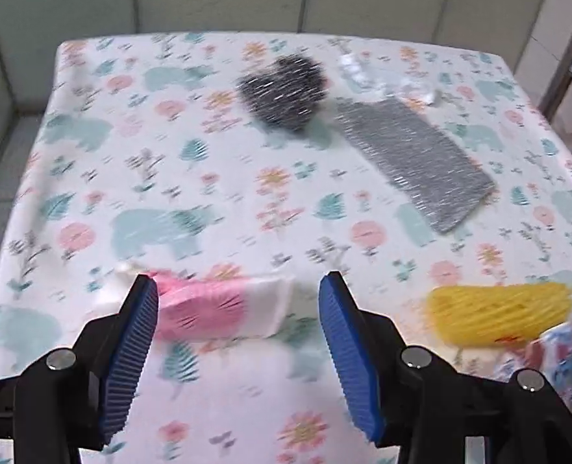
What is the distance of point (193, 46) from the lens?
1.128 ft

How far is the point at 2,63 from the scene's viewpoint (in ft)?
2.496

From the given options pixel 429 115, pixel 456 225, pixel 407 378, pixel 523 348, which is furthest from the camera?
pixel 429 115

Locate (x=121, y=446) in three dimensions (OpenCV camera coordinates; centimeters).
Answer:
(-7.0, 10.0, 15.2)

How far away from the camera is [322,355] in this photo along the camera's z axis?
0.198 metres

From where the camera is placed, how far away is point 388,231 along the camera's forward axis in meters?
0.256

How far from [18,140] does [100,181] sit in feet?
2.832

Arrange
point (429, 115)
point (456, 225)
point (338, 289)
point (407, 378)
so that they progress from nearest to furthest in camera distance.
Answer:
point (407, 378)
point (338, 289)
point (456, 225)
point (429, 115)

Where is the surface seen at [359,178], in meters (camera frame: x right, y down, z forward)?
(0.052, -0.037, 0.281)

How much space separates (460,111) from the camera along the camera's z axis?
1.182 ft

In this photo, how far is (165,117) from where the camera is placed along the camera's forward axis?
0.289m

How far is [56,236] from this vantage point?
8.28 inches

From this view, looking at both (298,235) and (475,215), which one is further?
(475,215)

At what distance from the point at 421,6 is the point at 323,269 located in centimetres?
95.5

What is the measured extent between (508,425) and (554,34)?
1.310m

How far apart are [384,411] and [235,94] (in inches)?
11.59

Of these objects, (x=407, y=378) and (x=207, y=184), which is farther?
(x=207, y=184)

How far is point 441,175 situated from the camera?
286mm

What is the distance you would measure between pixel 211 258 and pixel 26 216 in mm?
119

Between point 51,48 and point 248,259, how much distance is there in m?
0.897

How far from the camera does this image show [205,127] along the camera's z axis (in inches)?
11.36

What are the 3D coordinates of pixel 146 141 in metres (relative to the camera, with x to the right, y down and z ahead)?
(-0.100, -0.064, 0.271)

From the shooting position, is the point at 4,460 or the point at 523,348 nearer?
the point at 4,460
